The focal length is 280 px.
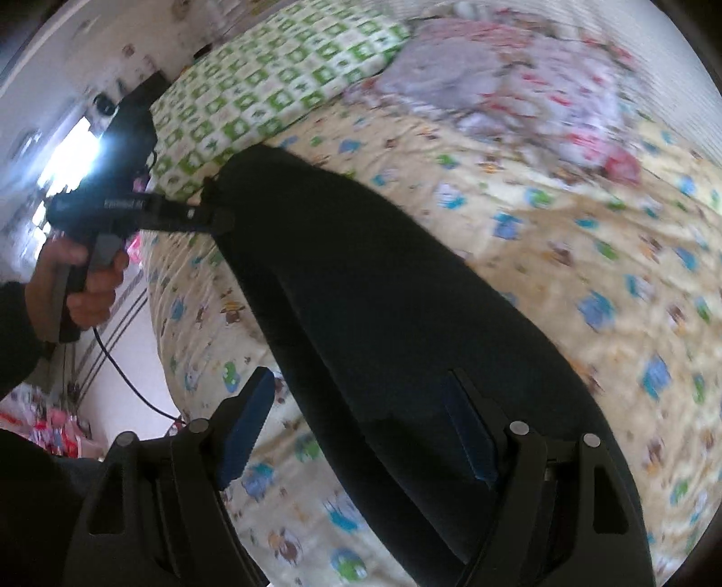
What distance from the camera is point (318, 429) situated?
16.5 cm

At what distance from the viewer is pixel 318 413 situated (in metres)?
0.169

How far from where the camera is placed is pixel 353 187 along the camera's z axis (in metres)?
0.262

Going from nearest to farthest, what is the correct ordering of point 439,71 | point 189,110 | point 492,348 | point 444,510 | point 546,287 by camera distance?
point 444,510, point 492,348, point 546,287, point 439,71, point 189,110

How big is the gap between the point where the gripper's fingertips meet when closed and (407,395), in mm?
43

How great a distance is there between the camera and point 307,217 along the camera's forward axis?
0.253 metres

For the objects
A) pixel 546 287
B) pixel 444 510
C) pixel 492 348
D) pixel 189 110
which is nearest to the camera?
pixel 444 510

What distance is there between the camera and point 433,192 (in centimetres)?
24.9

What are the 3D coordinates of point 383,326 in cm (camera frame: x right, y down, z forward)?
(1.6, 1.9, 18.0)

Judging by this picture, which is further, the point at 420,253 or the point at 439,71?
the point at 439,71

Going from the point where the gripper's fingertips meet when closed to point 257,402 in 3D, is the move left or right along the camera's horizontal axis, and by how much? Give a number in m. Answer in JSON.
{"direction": "left", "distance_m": 0.038}

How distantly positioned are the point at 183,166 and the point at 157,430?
4.891ft

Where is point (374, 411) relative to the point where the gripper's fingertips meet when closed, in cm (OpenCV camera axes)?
(0.8, 3.1, 2.7)

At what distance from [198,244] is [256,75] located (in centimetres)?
34.5

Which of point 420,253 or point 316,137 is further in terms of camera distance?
point 316,137

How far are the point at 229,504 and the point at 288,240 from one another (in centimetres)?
24.2

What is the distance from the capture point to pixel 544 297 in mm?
171

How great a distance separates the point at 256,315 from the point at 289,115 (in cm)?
38.1

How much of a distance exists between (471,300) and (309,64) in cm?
49.7

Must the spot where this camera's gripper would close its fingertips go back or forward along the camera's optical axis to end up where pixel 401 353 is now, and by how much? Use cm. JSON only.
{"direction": "forward", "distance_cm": 3.8}

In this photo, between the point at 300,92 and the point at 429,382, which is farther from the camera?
the point at 300,92

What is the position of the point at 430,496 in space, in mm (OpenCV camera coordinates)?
(40, 109, 120)

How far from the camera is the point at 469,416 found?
0.271 ft

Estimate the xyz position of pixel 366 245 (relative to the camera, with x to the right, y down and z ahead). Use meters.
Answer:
(0.007, -0.041, 0.216)

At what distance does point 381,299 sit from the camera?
0.622 ft

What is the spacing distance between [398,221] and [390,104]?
9.92 inches

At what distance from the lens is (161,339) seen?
291mm
